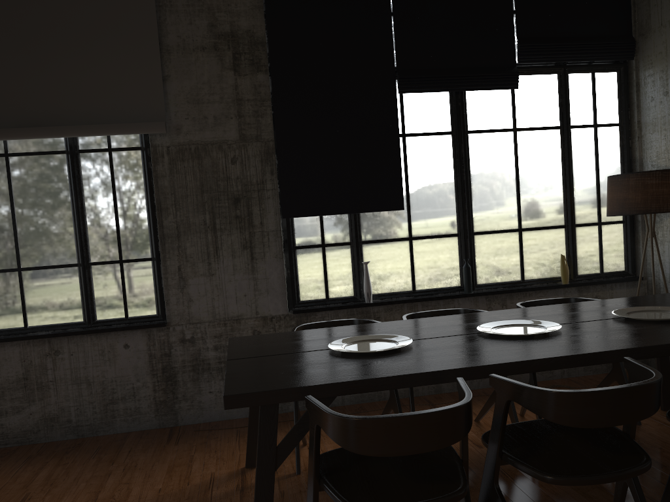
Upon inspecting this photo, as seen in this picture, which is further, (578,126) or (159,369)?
(578,126)

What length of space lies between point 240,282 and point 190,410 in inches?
51.4

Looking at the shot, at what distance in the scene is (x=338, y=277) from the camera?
5776 mm

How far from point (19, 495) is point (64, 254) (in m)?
2.13

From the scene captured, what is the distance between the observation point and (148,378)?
17.8ft

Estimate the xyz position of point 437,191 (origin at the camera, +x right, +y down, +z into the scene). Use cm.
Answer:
(104, -80, 589)

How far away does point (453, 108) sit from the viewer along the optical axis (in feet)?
19.2

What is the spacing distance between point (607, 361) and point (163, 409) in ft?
13.1

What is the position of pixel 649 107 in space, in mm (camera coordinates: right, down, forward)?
(3229, -1667, 5956)

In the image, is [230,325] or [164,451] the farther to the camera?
[230,325]

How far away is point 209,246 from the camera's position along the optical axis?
215 inches

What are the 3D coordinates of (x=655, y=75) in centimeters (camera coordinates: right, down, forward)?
(322, -196, 584)

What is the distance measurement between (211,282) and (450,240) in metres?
2.43

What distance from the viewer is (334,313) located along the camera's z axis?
569 cm

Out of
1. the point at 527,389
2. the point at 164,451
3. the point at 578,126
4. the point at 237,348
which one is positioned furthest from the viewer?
the point at 578,126

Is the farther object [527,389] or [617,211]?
[617,211]

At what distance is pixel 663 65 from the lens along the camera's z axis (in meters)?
5.72

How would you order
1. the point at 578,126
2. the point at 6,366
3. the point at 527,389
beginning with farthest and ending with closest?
1. the point at 578,126
2. the point at 6,366
3. the point at 527,389

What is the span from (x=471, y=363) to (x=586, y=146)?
409 centimetres

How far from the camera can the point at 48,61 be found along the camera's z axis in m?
5.11

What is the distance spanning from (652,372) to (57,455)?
460 cm

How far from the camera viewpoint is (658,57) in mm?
5770

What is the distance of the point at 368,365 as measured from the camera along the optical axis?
3.14 metres
